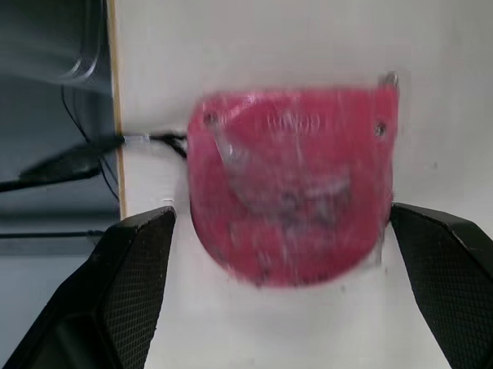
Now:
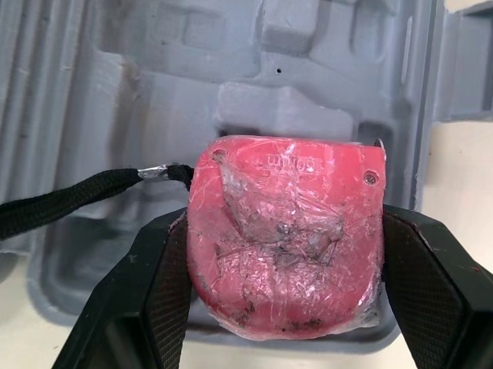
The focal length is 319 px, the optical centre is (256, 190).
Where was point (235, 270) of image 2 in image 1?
moved
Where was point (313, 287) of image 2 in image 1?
moved
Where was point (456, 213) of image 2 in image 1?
out of view
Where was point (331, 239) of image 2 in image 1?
moved
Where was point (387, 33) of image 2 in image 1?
out of view
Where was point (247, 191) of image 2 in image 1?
moved
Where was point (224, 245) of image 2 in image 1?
moved
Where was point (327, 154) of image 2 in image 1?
moved
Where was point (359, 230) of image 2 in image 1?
moved
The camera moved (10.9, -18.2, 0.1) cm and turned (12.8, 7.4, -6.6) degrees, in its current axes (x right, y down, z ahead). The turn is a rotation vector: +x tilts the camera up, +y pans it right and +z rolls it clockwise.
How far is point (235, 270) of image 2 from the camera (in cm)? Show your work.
Same point in image 1: it moved, so can't triangulate
Depth ~ 8.0 cm
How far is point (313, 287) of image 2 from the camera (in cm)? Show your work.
Same point in image 1: it moved, so can't triangulate
Depth ~ 8.0 cm
